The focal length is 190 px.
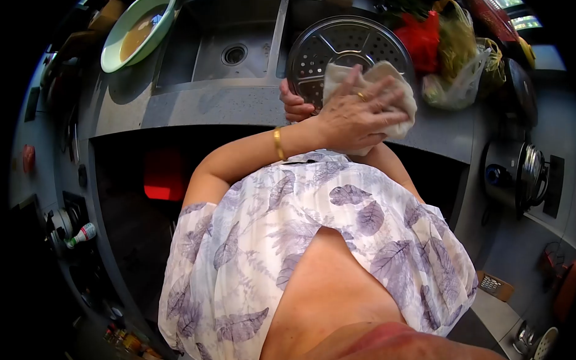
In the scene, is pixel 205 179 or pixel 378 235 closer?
pixel 378 235

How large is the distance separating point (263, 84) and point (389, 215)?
425 millimetres

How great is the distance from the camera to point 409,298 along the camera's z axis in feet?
0.40

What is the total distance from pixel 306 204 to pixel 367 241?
8.1cm

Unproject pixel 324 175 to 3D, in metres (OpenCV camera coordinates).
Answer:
(0.051, -0.006, 0.261)

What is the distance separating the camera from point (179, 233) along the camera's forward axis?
0.679 ft

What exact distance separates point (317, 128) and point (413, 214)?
0.18m

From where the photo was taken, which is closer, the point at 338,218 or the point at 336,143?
the point at 338,218

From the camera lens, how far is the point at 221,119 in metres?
0.47

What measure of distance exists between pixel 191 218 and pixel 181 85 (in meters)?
0.48

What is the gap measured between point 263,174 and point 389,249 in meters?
0.18

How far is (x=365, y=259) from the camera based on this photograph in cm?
15.9

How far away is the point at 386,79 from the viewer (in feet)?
0.77

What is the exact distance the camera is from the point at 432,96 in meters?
0.38

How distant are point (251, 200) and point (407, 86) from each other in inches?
11.52

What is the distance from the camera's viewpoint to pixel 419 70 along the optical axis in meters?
0.38

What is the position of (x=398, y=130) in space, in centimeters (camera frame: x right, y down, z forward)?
(17.1, -8.1, 25.7)

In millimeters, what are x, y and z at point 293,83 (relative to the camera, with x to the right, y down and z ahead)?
(7, -166, 298)

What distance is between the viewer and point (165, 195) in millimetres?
854

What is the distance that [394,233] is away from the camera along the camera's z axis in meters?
0.17
